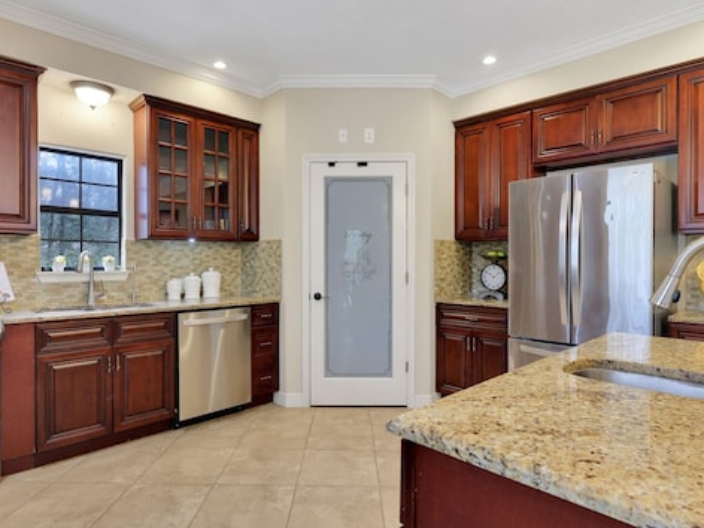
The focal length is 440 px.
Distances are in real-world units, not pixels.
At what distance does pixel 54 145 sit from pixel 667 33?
4.32 metres

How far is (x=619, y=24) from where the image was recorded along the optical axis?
308 cm

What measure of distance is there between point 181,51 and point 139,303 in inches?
77.6

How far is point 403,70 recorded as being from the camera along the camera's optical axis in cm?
373

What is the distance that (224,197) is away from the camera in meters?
3.92

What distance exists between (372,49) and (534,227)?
179 centimetres

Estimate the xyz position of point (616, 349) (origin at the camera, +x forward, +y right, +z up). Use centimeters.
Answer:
(158, 94, -30)

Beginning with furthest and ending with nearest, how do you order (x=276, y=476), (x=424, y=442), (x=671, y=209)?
1. (x=671, y=209)
2. (x=276, y=476)
3. (x=424, y=442)

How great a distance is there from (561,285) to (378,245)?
1490 millimetres

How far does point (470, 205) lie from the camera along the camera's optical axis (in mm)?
3965

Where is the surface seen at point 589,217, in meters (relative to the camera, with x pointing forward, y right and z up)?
(2.97, 1.57, 0.31)

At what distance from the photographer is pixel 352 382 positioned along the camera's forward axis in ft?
12.6

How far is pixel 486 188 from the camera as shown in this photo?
152 inches

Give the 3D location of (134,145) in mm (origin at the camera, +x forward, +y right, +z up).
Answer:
(3617, -1774, 966)

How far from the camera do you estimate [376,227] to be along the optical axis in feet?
12.7

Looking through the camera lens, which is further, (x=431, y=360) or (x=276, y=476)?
(x=431, y=360)

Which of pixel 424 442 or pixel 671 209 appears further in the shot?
pixel 671 209

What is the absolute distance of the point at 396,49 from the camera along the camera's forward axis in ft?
11.1

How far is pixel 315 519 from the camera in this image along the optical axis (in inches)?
82.7

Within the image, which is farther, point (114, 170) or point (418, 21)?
point (114, 170)

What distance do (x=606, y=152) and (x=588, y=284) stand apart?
3.40 feet

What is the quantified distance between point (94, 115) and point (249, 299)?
1.88 m

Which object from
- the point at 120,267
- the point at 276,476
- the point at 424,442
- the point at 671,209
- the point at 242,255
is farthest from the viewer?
the point at 242,255
